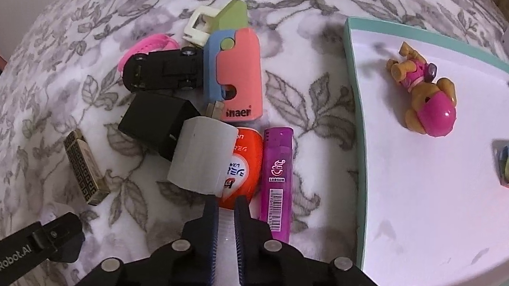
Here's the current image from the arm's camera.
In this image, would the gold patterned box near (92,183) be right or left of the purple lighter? left
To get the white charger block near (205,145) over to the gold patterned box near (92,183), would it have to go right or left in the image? left
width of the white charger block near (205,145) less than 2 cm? no
